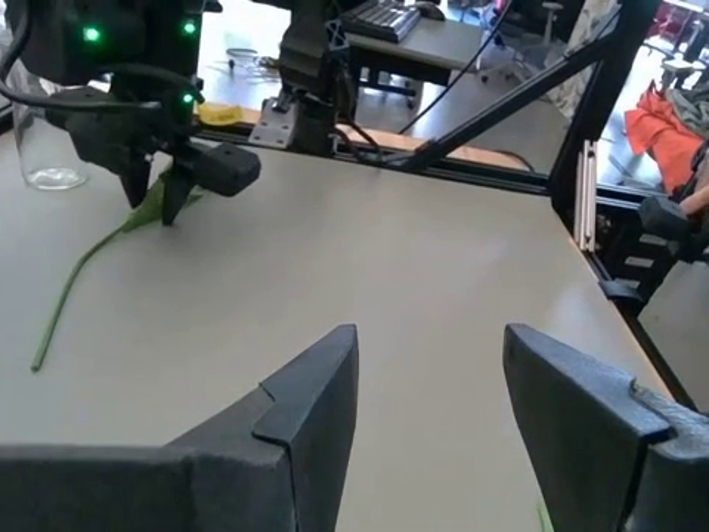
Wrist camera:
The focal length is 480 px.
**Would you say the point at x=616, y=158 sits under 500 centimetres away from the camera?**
Yes.

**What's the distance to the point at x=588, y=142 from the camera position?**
63 centimetres.

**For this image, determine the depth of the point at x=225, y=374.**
36 centimetres.

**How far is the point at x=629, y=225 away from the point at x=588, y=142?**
16 centimetres.

